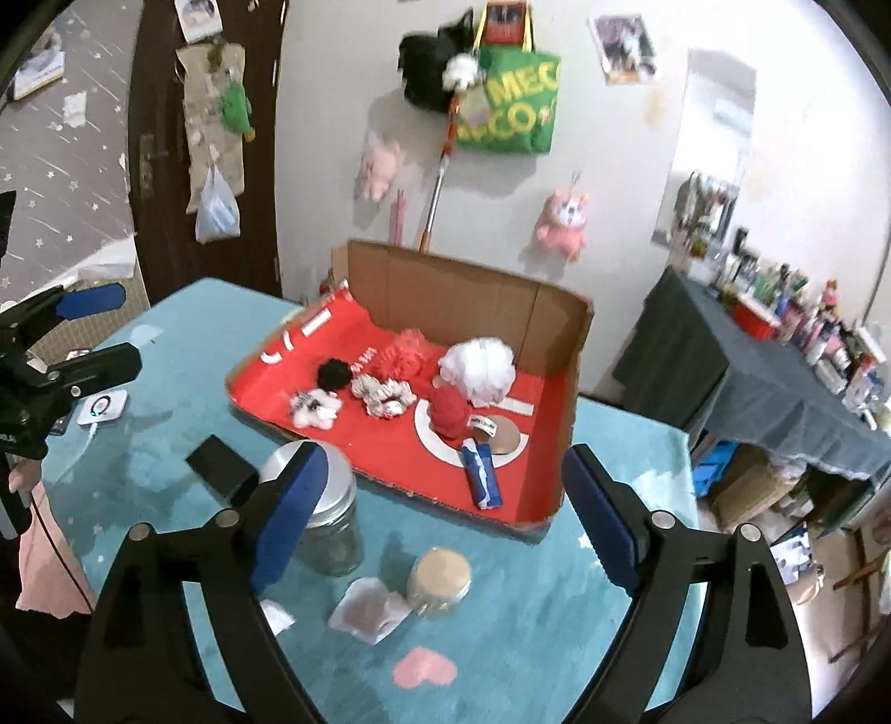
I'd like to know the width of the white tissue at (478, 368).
84 mm
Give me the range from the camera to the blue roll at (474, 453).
340 mm
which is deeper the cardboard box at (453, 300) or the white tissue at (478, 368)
the cardboard box
